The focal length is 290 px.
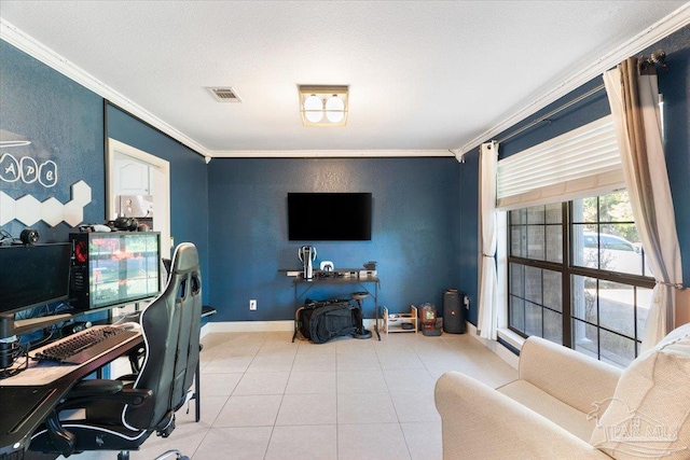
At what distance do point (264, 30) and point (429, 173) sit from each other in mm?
3054

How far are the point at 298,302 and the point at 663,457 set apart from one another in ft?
12.0

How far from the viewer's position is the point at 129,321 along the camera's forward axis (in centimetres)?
208

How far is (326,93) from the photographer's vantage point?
224cm

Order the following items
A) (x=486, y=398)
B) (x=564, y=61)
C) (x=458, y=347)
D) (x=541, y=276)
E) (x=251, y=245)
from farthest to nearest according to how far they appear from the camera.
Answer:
(x=251, y=245) > (x=458, y=347) > (x=541, y=276) > (x=564, y=61) > (x=486, y=398)

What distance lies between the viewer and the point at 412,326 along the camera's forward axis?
156 inches

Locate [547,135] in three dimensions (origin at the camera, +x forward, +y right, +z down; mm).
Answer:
(2465, 1714, -805)

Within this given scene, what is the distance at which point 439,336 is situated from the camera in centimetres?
378

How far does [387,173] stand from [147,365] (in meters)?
3.49

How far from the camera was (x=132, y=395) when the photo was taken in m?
1.25

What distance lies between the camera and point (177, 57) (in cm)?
184

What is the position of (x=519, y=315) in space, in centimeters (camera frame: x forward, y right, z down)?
(315, 188, 92)

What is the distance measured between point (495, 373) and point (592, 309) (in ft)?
3.42

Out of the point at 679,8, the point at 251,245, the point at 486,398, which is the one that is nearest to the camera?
the point at 486,398

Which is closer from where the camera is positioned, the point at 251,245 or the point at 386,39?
the point at 386,39

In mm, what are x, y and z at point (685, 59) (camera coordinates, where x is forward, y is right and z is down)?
(1491, 1745, -874)

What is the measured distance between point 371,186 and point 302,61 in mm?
2371

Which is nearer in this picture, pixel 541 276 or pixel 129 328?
pixel 129 328

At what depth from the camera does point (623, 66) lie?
1608mm

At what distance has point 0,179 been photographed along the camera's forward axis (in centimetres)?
155

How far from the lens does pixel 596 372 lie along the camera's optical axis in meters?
1.44

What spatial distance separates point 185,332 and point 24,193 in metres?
1.28

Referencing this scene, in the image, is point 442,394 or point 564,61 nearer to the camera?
point 442,394
